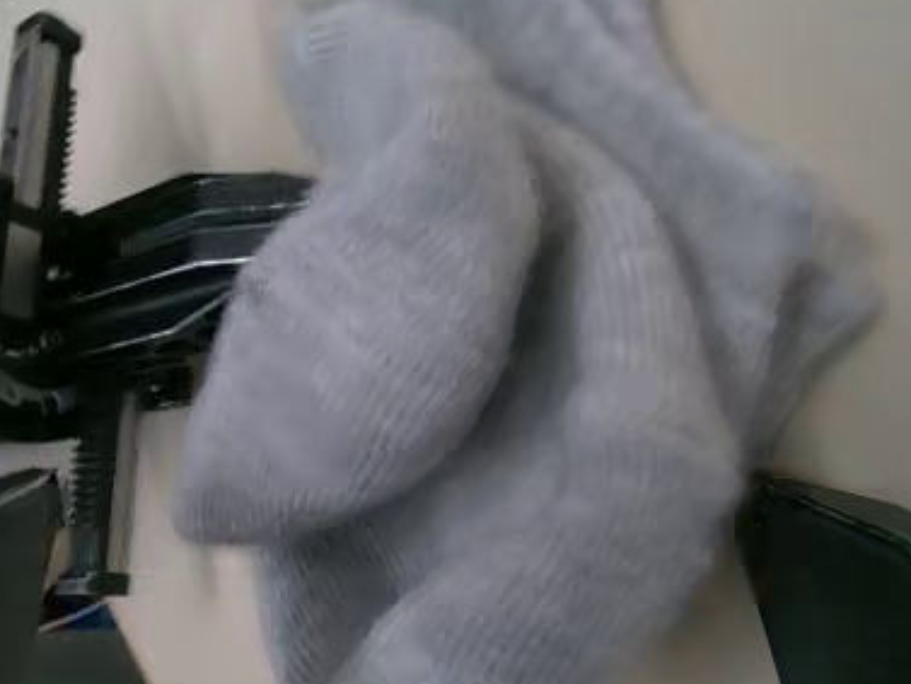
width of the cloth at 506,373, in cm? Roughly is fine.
7 cm

